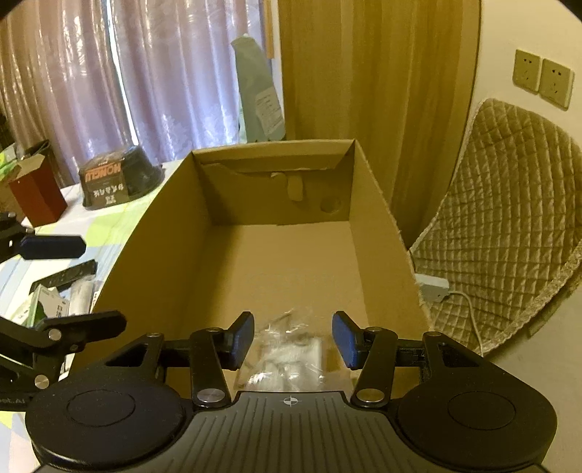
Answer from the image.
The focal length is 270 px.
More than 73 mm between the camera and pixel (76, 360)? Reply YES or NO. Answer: YES.
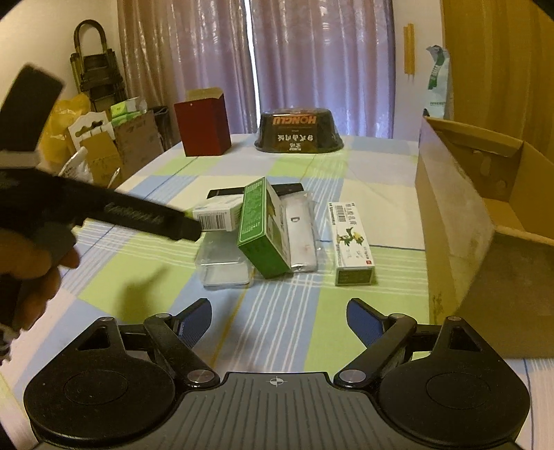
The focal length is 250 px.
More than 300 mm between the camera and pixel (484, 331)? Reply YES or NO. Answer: NO.
